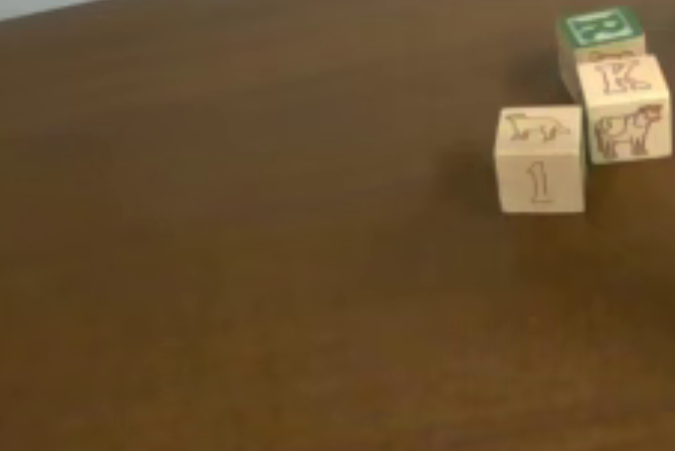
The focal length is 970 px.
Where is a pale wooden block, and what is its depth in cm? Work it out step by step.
Location: (542, 132)
Opposite edges: (539, 109), (539, 210)
Size in the image = 210 - 109 = 101 px
Real size ~ 3.8 cm
Depth = focal length * real size / size in the image = 970 * 3.8 / 101 = 36.5 cm
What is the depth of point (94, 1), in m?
0.648
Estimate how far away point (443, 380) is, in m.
0.309
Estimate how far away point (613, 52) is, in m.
0.394
